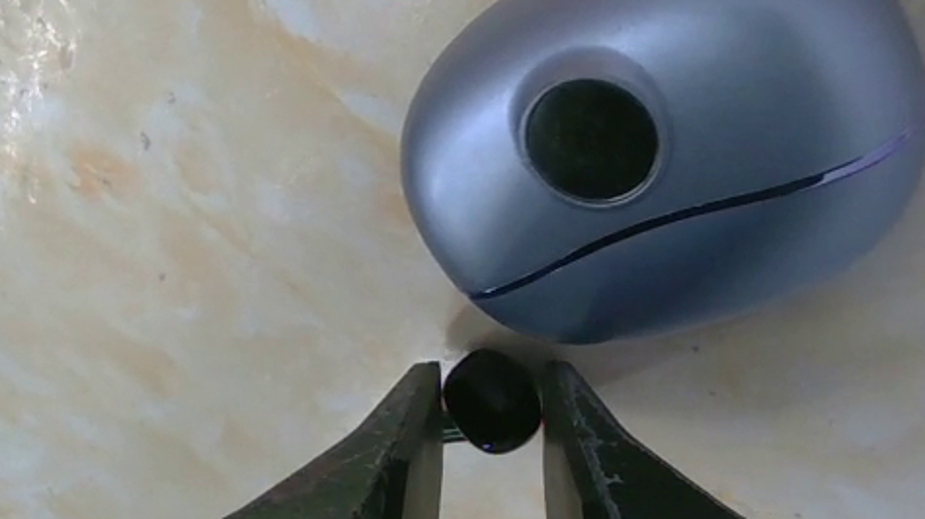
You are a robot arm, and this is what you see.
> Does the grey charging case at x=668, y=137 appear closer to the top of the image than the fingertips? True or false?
true
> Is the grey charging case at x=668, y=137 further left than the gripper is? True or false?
false
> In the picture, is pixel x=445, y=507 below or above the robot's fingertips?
below
